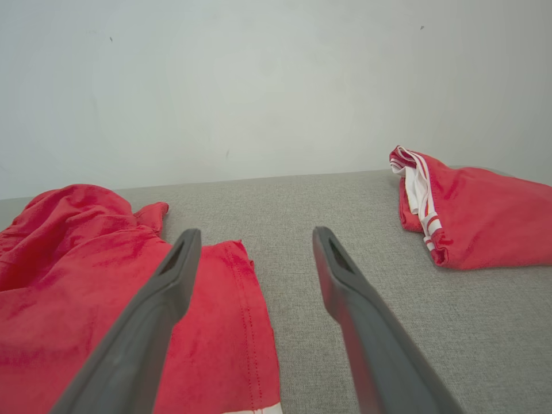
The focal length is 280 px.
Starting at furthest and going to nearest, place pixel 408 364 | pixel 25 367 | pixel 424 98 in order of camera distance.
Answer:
pixel 424 98
pixel 25 367
pixel 408 364

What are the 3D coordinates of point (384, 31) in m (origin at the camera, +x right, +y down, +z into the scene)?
(0.191, -0.308, 0.520)

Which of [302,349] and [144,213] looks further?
[144,213]

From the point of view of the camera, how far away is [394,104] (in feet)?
1.867

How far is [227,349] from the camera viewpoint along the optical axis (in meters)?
0.178

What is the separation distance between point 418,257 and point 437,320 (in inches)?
2.74

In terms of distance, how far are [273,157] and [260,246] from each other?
1.212ft

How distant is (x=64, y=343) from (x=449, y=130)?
2.249 ft

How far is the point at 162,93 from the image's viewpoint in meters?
0.582

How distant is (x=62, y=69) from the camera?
1.874 ft

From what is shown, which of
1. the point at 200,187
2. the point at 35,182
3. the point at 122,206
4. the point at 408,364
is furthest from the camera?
the point at 35,182

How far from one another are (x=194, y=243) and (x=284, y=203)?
0.893ft

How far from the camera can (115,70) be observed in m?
0.568

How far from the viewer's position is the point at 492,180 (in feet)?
1.119

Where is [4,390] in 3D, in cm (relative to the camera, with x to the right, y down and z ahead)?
(-17.7, 11.9, 16.1)

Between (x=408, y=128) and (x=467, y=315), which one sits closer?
(x=467, y=315)

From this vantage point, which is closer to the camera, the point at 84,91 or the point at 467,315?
the point at 467,315

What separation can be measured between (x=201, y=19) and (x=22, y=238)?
0.466m

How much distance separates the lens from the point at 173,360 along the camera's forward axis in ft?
0.570

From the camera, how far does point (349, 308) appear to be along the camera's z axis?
7.7cm

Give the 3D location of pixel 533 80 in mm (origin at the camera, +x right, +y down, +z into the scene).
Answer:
(478, -236, 536)

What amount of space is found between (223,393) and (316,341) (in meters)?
0.072

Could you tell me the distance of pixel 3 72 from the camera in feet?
1.888
